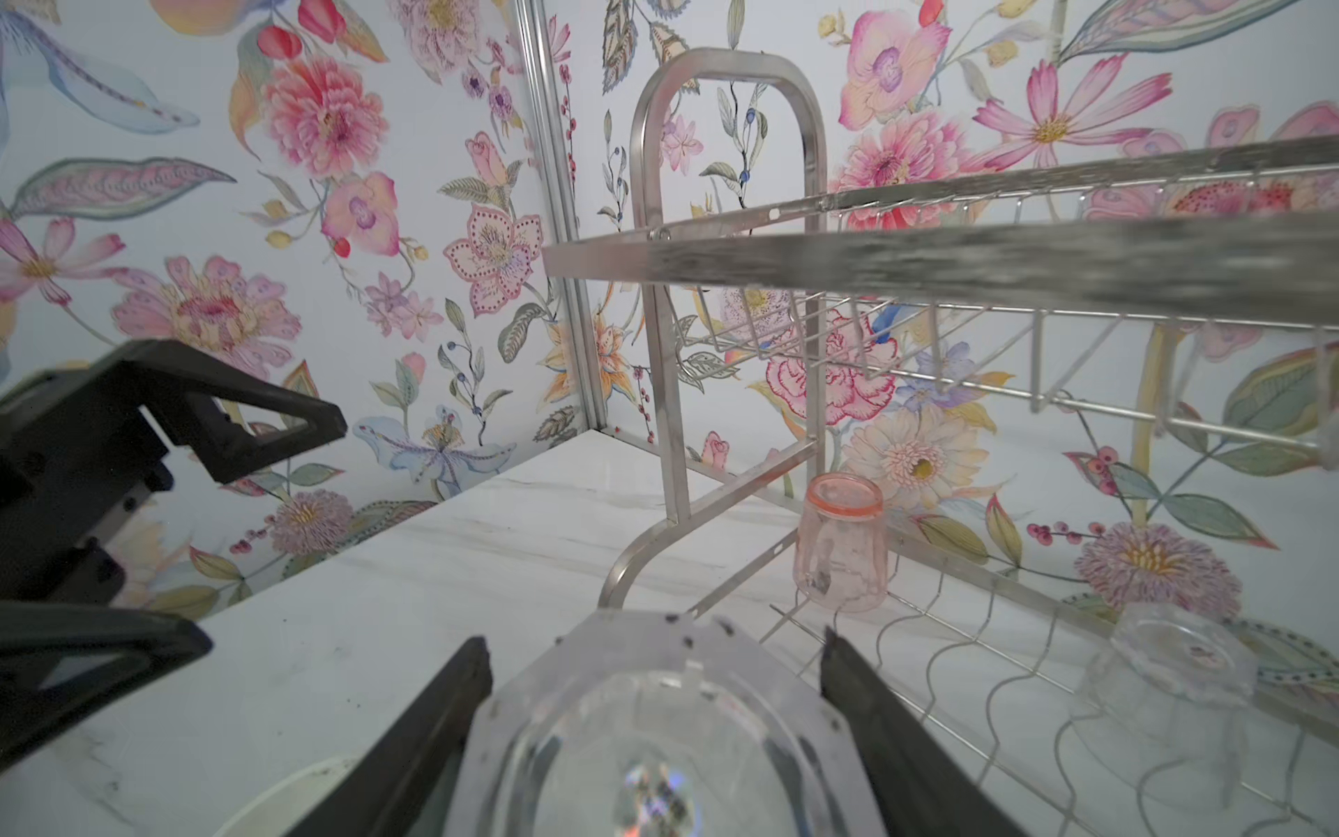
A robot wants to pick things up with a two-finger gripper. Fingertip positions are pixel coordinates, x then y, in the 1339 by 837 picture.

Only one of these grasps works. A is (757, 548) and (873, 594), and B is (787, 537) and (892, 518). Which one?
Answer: B

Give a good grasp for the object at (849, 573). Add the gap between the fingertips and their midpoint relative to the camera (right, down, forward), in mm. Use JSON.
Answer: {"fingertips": [[788, 523], [902, 538]], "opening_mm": 83, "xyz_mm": [150, 98, 368]}

